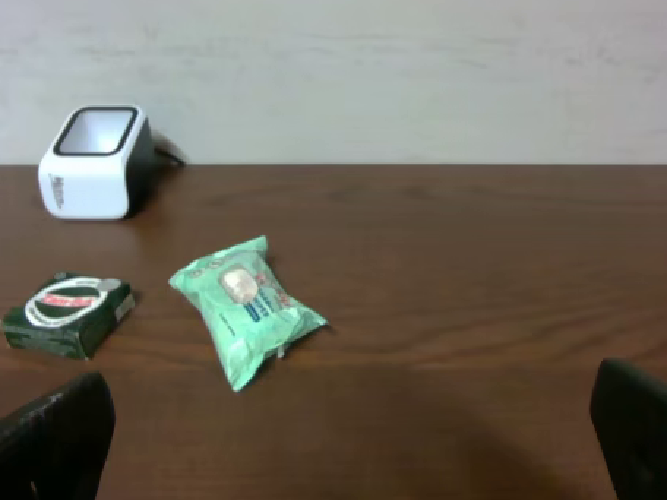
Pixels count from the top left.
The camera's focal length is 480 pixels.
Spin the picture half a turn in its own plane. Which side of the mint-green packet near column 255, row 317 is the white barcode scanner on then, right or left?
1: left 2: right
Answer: 2: right
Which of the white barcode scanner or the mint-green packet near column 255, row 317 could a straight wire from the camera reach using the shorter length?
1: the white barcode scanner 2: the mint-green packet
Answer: 2: the mint-green packet
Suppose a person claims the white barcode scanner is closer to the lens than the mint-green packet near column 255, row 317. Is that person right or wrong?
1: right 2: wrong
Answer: 2: wrong
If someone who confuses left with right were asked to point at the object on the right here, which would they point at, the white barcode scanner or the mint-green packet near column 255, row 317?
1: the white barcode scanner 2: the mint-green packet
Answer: 1: the white barcode scanner
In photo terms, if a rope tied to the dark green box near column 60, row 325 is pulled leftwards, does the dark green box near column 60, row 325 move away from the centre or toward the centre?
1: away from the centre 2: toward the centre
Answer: 1: away from the centre
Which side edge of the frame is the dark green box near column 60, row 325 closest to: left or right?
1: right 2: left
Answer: 2: left
